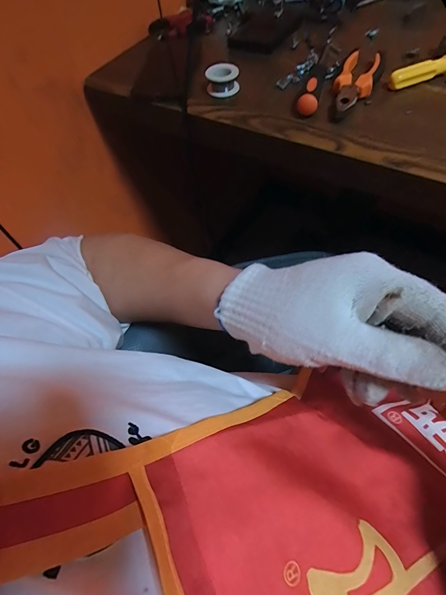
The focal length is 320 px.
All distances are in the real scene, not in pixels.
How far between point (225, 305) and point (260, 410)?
0.254 ft

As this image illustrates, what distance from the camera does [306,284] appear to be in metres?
0.195

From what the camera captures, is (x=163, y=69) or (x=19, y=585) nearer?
(x=19, y=585)

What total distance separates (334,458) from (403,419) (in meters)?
0.081

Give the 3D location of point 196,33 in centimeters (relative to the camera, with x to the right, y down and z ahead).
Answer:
(-3.9, -39.1, 47.2)

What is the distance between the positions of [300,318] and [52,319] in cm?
18.5

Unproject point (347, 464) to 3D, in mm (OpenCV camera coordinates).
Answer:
(82, 110, 210)

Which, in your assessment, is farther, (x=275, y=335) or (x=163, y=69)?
(x=163, y=69)

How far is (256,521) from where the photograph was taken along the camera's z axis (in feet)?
0.533

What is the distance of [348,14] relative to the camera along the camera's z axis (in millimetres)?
499

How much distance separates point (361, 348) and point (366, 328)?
1.3cm

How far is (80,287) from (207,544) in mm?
218

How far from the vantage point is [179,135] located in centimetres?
53.1

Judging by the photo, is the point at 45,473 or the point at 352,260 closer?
the point at 45,473

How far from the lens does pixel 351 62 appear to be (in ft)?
1.298

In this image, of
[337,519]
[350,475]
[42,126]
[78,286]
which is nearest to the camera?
[337,519]

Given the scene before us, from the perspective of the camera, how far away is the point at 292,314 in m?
0.192

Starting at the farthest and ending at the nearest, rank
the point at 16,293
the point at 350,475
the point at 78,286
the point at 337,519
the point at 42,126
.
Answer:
the point at 42,126
the point at 78,286
the point at 16,293
the point at 350,475
the point at 337,519

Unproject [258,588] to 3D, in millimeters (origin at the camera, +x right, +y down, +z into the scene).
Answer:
(16, 135, 147)

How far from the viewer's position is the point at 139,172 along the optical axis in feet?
2.042

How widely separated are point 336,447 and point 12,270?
280 millimetres

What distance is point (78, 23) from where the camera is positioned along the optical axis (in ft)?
1.273

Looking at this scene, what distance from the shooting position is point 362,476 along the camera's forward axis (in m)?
0.205
